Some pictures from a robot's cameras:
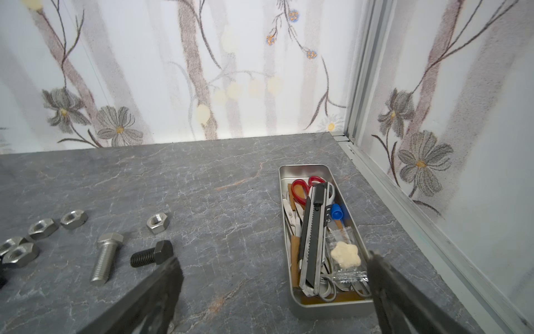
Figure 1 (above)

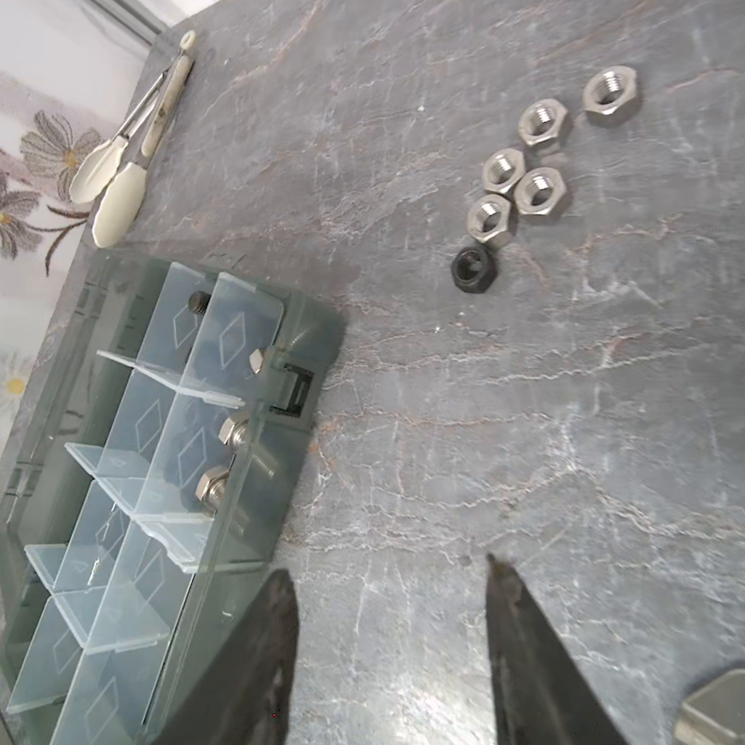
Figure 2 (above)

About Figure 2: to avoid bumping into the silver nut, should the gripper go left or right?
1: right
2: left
2
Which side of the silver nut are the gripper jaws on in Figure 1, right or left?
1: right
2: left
1
